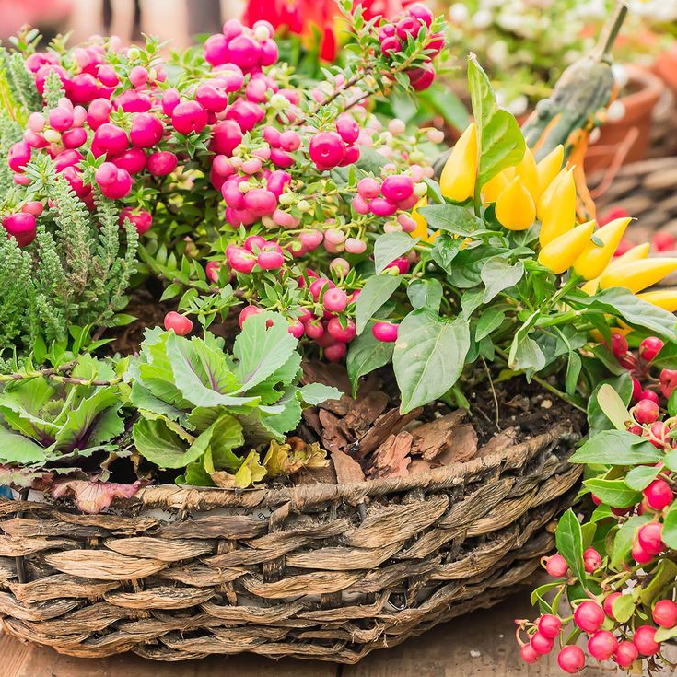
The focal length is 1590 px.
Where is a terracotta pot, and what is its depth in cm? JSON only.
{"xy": [631, 121], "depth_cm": 100.7}
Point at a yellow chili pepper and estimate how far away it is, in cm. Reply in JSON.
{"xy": [640, 273], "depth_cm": 66.8}
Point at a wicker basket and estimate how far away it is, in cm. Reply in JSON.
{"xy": [228, 554], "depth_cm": 63.4}
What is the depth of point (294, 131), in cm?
69.3
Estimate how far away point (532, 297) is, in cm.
66.9
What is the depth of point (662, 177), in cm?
95.5
